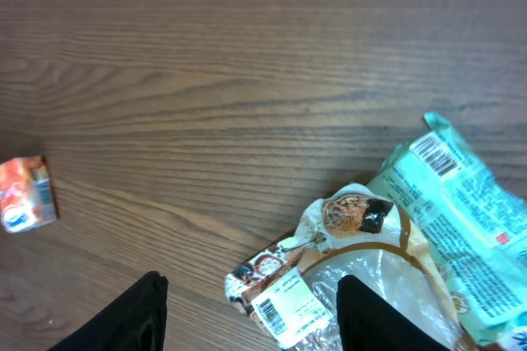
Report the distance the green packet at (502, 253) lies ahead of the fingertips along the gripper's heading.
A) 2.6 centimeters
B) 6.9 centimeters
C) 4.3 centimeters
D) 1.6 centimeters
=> B
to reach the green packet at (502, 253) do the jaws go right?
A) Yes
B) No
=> A
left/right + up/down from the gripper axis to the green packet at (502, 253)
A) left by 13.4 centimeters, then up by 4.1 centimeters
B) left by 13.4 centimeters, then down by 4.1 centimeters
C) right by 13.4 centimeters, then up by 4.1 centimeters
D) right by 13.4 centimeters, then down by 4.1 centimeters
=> D
